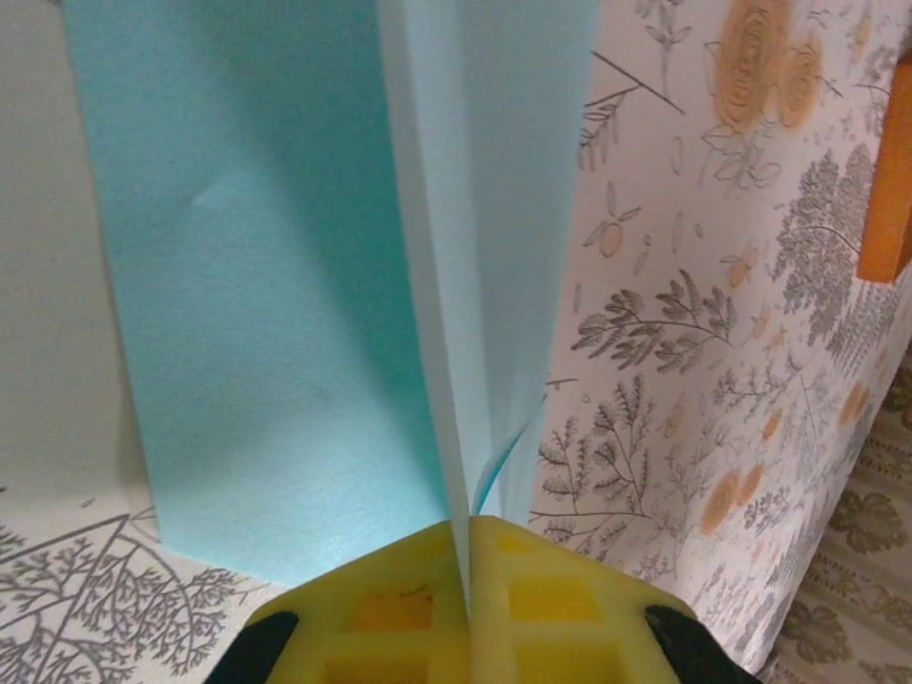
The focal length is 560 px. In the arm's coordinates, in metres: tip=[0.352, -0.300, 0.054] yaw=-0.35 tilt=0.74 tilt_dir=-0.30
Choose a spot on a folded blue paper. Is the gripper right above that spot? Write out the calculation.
Folded blue paper: at (287, 285)
Spot straight below the gripper: (360, 458)
Offset right in the image ≈ -0.010 m
Offset up in the image ≈ 0.041 m
Image right, in the arm's axes = (cos(yaw), sin(yaw)) = (cos(-0.35), sin(-0.35)) = (0.939, -0.343)
Image up, in the arm's axes = (-sin(yaw), cos(yaw)) = (0.343, 0.939)
Move = offset right × image right + offset up × image up = -0.010 × (0.939, -0.343) + 0.041 × (0.343, 0.939) = (0.005, 0.042) m
Target = tip + move = (0.352, -0.300) + (0.005, 0.042) = (0.357, -0.258) m
Distance to move = √(0.005² + 0.042²) = 0.042 m
Lined up (within 0.02 m)? 0.042 ≥ 0.02, so no
